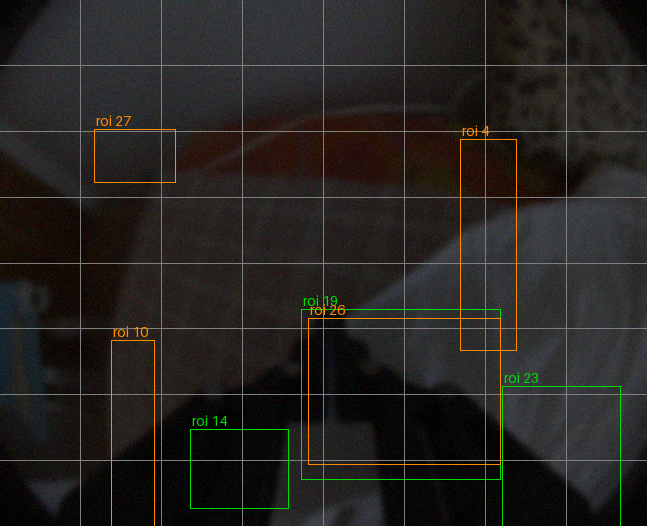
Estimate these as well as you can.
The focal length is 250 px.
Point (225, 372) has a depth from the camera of 16.5 centimeters.
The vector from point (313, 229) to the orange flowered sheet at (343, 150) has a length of 8.3 centimeters.
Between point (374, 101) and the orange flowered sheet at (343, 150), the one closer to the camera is the orange flowered sheet at (343, 150).
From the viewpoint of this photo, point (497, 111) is 13.8 centimeters away.
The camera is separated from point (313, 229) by 18.4 centimeters.
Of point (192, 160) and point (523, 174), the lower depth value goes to point (523, 174).
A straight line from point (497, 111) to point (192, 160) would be 32.7 centimeters long.
